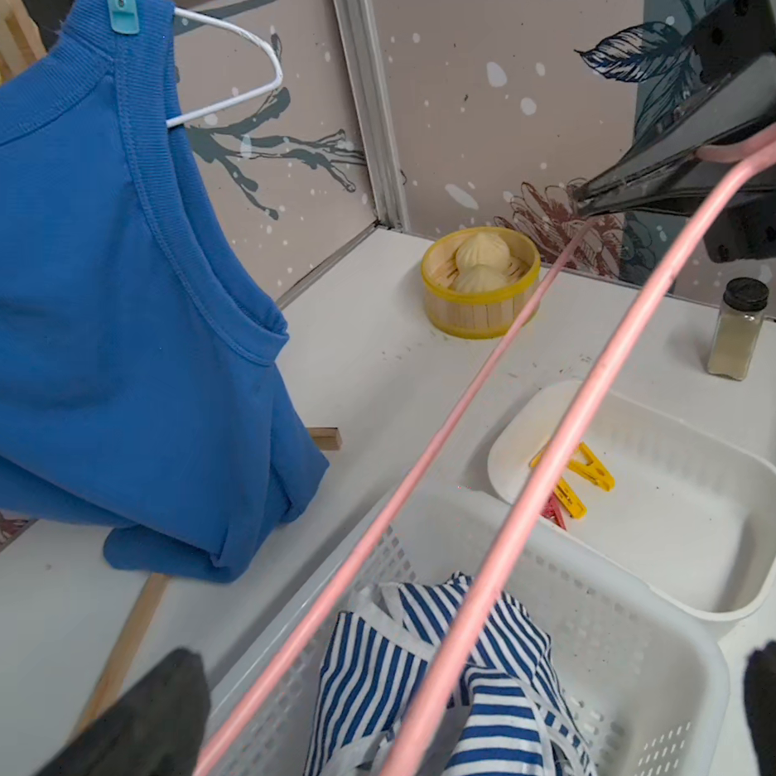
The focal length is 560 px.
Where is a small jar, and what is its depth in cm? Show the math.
Pixel: (746, 293)
Edges: (726, 377), (750, 277)
Size in the image = sqrt((750 - 726)^2 + (377 - 277)^2) = 103 px
Physical size: about 10.9 cm
Distance from the camera = focal length * physical size / size in the image = 560 * 10.9 / 103 = 59.3 cm
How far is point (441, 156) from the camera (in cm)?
91.7
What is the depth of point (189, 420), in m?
0.425
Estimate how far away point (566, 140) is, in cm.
79.2
